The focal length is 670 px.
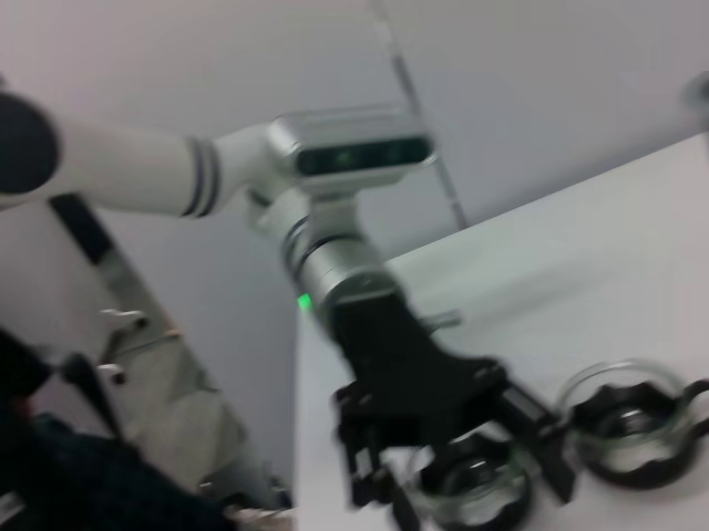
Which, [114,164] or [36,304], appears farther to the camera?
[36,304]

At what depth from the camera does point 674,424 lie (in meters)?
0.373

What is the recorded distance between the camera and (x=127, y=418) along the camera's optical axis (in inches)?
87.44

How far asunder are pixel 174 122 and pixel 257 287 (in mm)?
218

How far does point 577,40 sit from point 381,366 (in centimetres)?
52.5

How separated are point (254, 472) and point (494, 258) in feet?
3.439

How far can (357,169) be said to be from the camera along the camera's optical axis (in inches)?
14.42

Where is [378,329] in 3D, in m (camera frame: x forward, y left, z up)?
(0.372, -0.009, -0.034)

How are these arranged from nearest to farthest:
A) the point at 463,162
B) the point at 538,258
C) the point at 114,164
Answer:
the point at 114,164, the point at 538,258, the point at 463,162

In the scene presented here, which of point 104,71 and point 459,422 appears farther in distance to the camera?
point 104,71

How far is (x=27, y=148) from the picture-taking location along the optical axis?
37.3 cm

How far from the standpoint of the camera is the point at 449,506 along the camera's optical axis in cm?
39.0

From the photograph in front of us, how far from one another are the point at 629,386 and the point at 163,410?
195.4 cm

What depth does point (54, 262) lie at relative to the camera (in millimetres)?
2492

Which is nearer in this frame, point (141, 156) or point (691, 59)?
point (141, 156)

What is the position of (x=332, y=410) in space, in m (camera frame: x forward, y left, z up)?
(0.593, 0.026, -0.127)

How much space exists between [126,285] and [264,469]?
180.1 centimetres

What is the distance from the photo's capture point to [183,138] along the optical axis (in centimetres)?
44.6

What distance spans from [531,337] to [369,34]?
14.18 inches

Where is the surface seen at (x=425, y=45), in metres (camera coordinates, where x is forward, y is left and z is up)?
(0.715, -0.068, 0.236)

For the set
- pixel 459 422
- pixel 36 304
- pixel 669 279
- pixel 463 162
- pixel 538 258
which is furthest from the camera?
pixel 36 304

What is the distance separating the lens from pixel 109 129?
0.411 metres

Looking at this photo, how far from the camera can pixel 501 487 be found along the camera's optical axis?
38.7 centimetres
